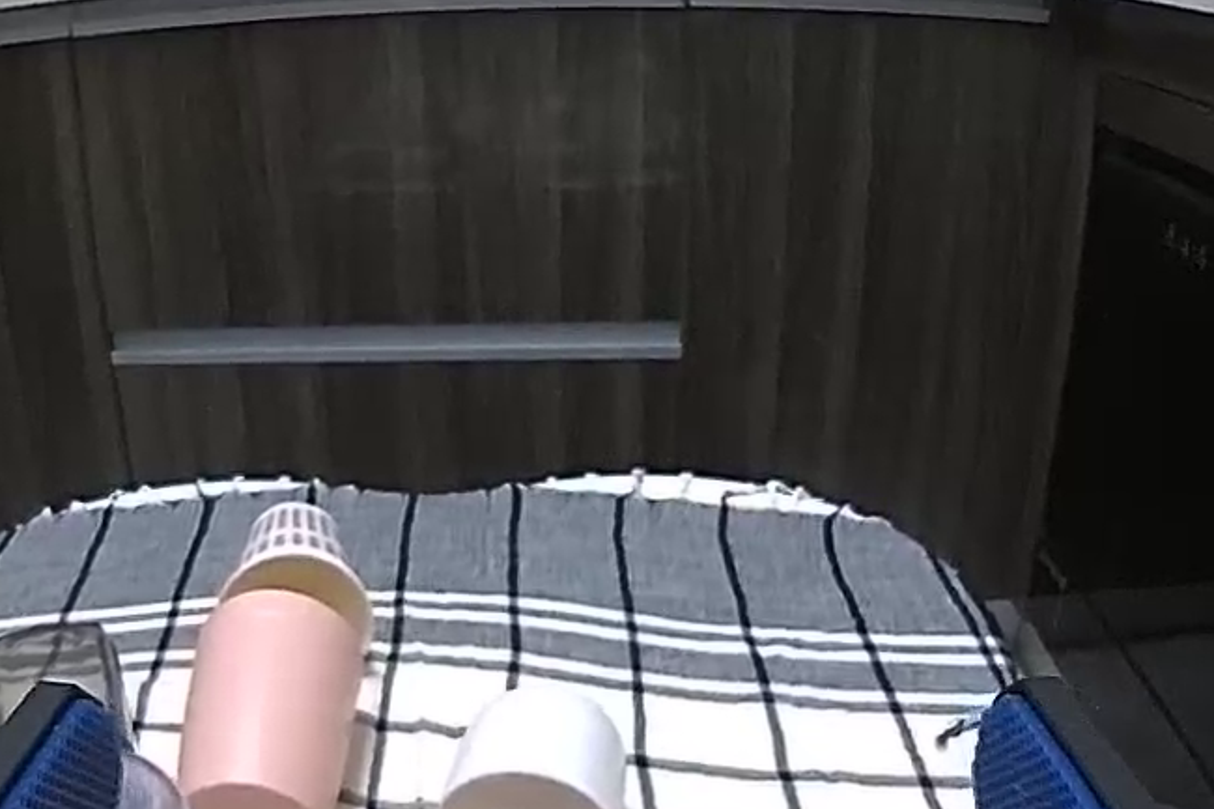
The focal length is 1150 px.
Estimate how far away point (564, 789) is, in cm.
37.9
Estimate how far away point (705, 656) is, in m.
0.549
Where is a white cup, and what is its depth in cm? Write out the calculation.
Pixel: (533, 791)
Edge pixels: (446, 789), (623, 796)
Apparent span = sqrt((623 - 446)**2 + (796 - 789)**2) = 177 px
Physical span ~ 6.2 cm
Distance from the camera = focal length * physical span / apparent span = 1150 * 6.2 / 177 = 40.3 cm
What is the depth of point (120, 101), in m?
1.052
